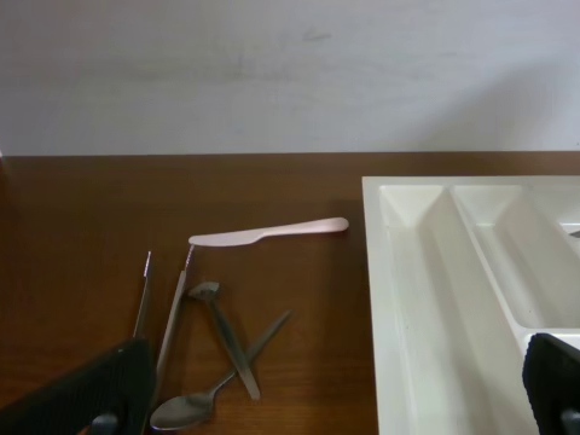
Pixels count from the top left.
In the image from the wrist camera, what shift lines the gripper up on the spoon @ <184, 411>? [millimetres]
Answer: Jog 105 mm left and 157 mm down.
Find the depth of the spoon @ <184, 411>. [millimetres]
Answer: About 260 mm from the camera.
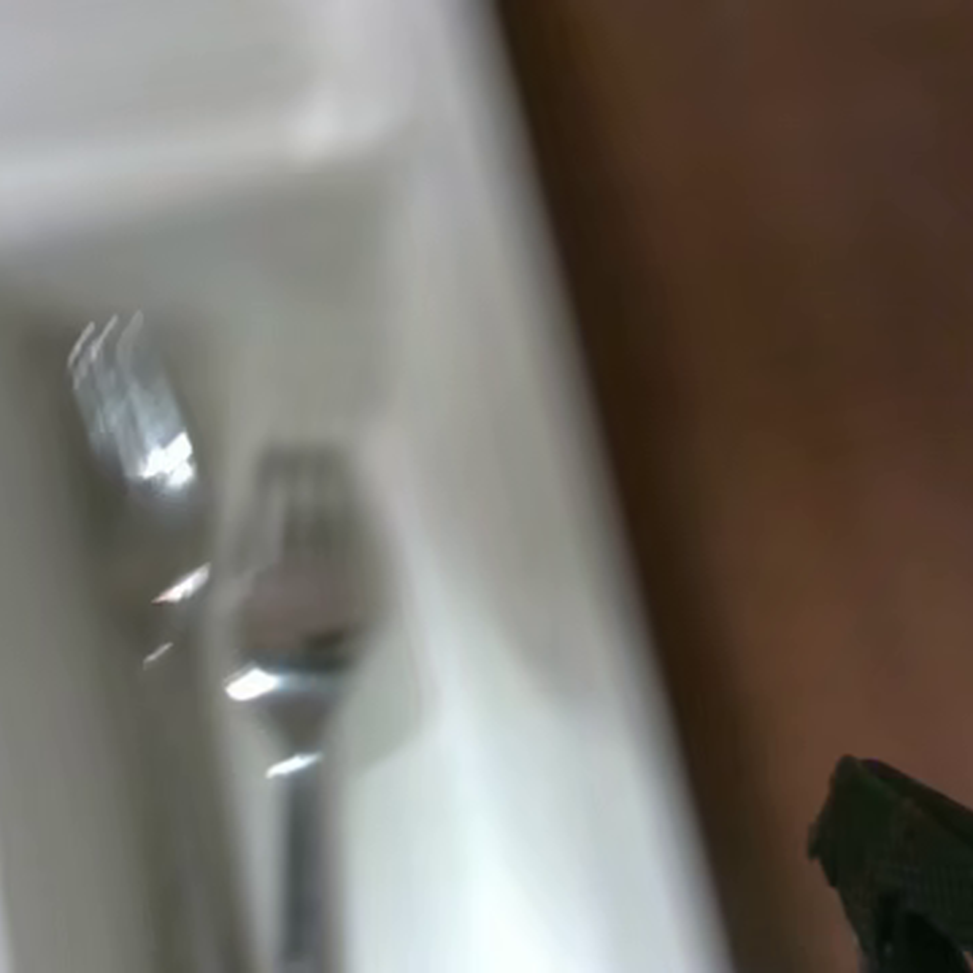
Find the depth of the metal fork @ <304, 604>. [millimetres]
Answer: About 214 mm from the camera.
